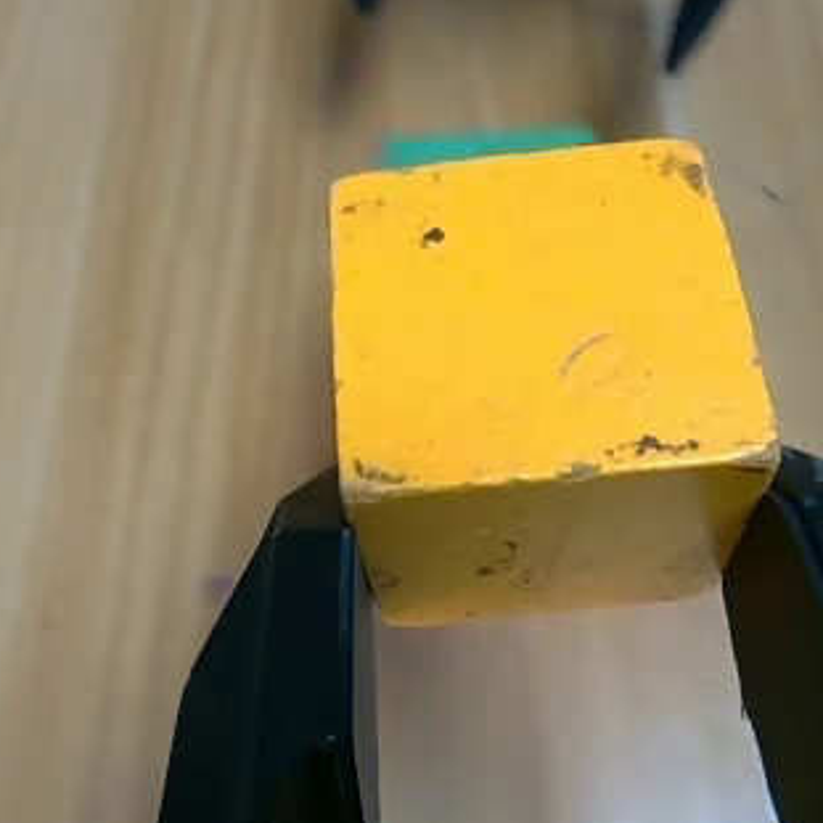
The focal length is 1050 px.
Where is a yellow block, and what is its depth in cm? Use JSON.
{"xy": [557, 440], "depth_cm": 10.1}
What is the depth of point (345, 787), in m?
0.084
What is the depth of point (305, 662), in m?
0.090
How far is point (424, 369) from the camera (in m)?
0.106
